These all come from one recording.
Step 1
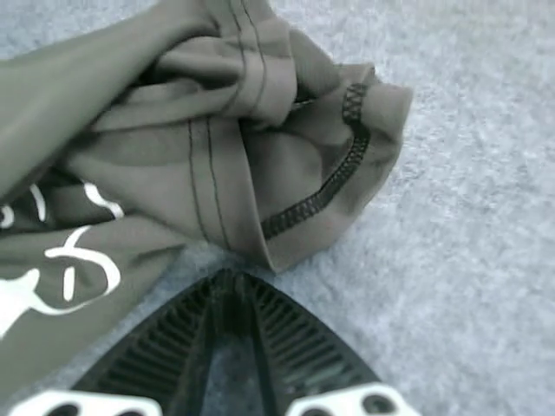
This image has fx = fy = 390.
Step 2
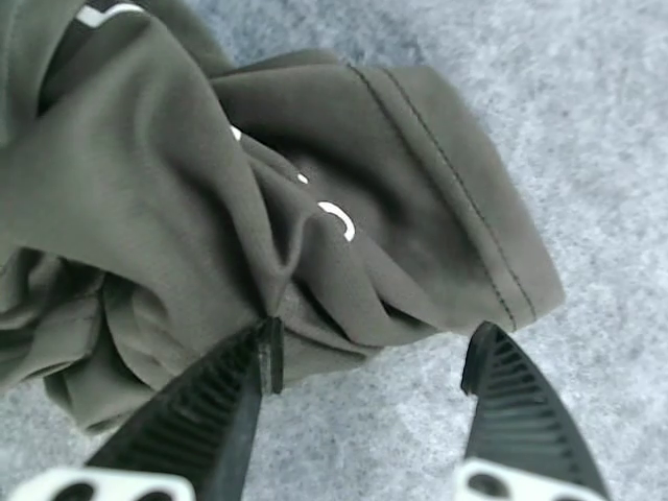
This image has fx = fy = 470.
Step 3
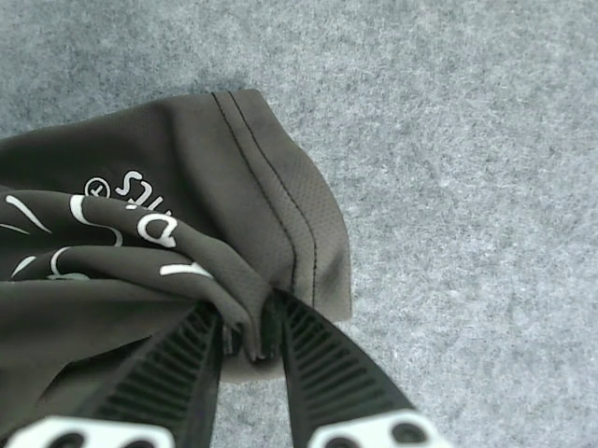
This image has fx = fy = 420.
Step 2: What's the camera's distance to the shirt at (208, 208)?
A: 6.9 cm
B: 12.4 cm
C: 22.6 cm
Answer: B: 12.4 cm
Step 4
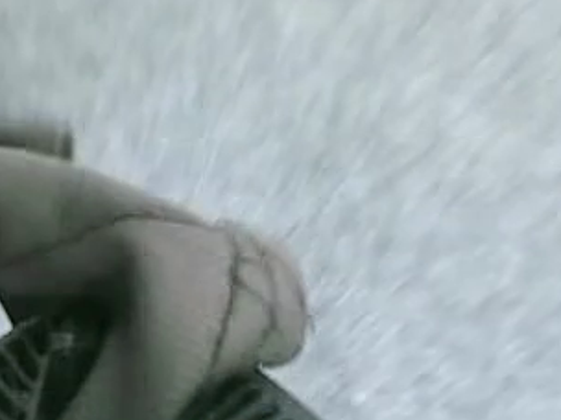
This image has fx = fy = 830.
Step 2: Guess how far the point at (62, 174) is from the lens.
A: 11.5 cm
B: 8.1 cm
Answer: A: 11.5 cm
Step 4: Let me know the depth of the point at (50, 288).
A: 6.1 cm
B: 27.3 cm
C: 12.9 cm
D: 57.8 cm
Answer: C: 12.9 cm
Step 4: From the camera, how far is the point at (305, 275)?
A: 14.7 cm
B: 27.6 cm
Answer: B: 27.6 cm
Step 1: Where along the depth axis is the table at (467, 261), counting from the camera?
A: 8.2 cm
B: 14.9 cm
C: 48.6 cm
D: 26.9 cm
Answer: B: 14.9 cm
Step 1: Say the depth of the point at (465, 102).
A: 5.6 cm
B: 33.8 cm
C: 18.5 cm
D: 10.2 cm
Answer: C: 18.5 cm
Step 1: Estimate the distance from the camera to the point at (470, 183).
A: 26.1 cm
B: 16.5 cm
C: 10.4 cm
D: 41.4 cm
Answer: B: 16.5 cm
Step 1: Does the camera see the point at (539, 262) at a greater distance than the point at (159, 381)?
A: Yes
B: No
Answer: A: Yes
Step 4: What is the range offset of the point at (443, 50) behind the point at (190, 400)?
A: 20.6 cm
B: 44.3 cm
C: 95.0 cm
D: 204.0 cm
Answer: A: 20.6 cm
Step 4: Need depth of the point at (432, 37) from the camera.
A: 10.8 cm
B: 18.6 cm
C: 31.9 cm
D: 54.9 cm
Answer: C: 31.9 cm
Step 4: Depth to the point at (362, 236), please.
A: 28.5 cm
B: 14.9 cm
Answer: A: 28.5 cm
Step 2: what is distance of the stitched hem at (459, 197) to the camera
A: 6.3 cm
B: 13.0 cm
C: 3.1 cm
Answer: B: 13.0 cm
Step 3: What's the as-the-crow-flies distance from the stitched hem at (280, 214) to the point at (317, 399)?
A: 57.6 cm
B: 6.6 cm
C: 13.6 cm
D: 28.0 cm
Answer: B: 6.6 cm
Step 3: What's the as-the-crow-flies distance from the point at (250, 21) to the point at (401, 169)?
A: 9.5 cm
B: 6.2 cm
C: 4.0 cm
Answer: A: 9.5 cm
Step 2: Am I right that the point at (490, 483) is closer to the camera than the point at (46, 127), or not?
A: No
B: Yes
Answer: B: Yes
